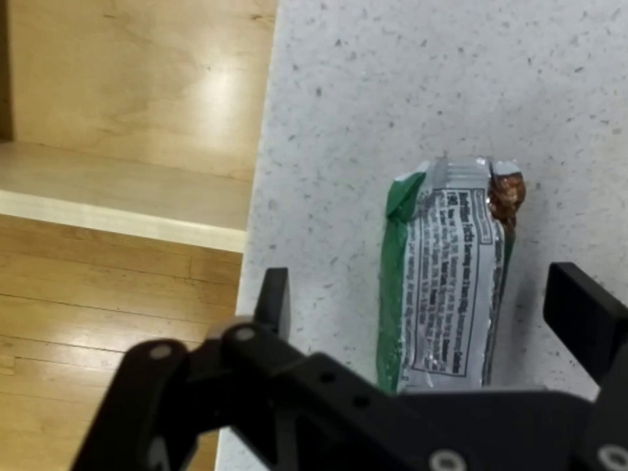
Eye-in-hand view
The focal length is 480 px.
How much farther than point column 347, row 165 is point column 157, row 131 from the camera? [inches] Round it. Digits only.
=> 6
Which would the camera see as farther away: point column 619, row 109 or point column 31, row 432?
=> point column 31, row 432
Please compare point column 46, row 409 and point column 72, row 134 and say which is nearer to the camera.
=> point column 72, row 134
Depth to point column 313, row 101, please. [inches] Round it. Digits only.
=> 6
